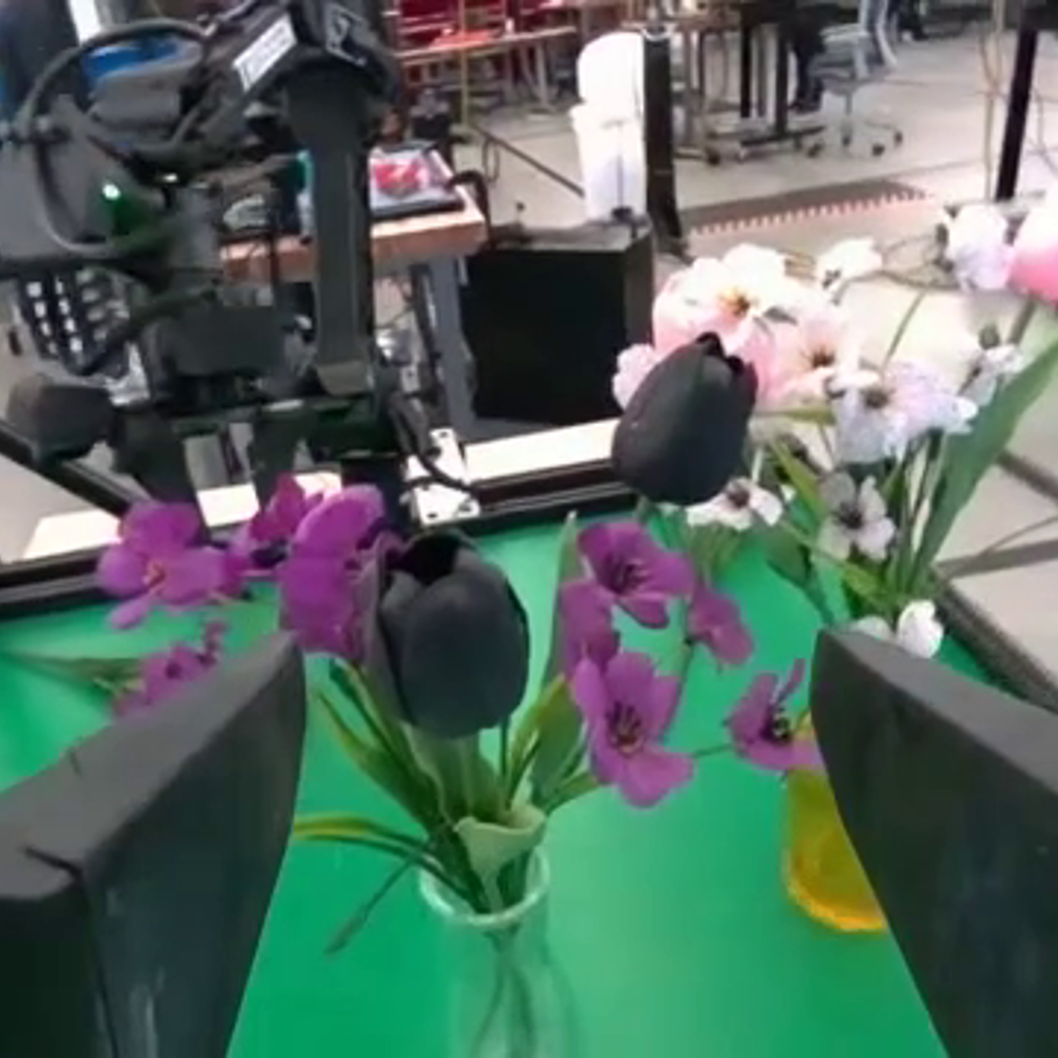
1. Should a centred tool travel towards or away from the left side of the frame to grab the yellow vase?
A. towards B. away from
B. away from
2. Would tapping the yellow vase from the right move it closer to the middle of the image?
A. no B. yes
B. yes
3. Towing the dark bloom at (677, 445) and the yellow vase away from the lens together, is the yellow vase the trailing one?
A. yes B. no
B. no
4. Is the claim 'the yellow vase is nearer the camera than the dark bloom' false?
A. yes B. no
A. yes
